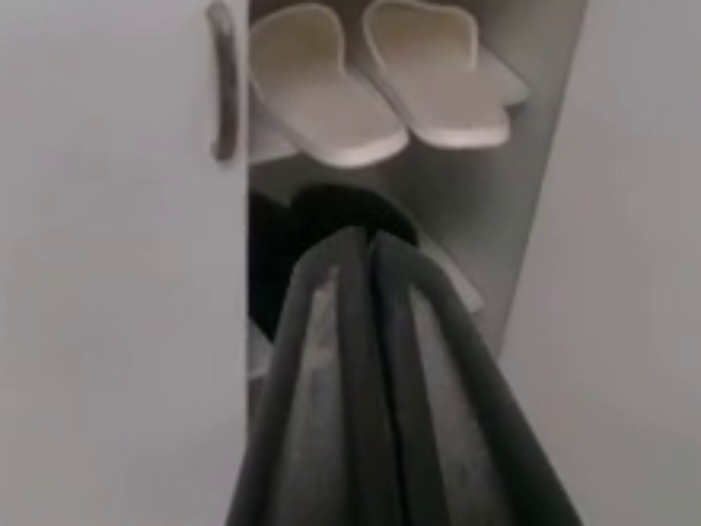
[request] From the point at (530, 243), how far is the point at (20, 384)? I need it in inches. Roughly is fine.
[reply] Approx. 18 inches
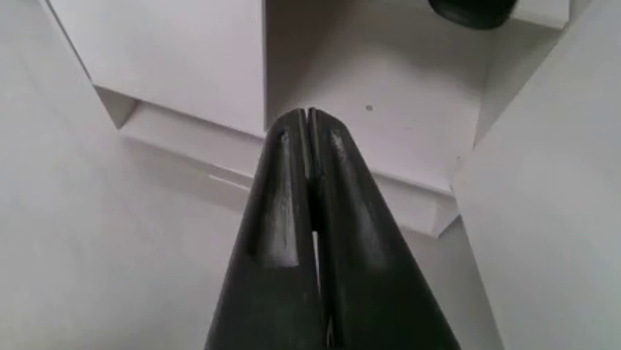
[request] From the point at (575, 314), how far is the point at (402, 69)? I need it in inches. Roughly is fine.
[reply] Approx. 18 inches
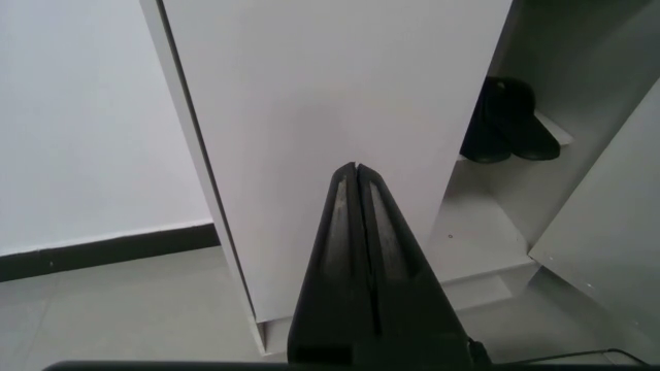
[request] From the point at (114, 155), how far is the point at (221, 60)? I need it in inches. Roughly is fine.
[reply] Approx. 19 inches
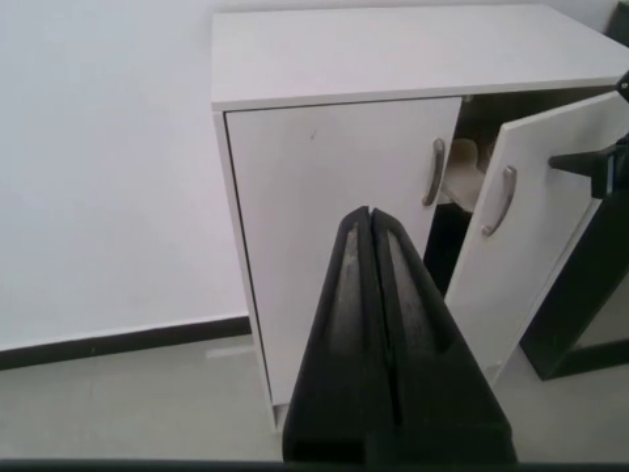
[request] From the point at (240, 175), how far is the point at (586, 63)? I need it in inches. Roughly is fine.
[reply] Approx. 19 inches
